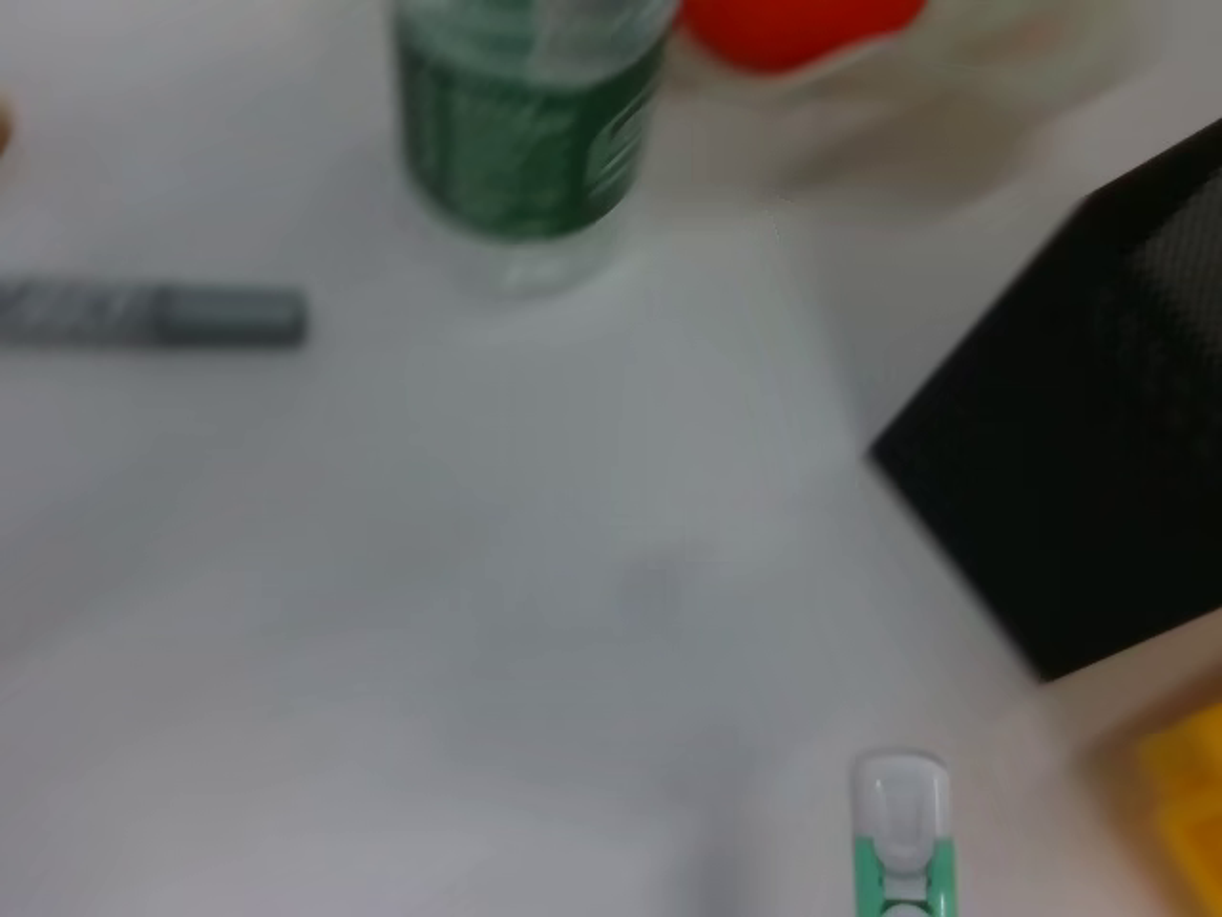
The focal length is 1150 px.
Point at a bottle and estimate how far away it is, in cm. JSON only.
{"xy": [524, 94], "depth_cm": 22.5}
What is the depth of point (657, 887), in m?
0.252
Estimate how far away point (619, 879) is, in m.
0.252
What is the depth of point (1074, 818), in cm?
26.9
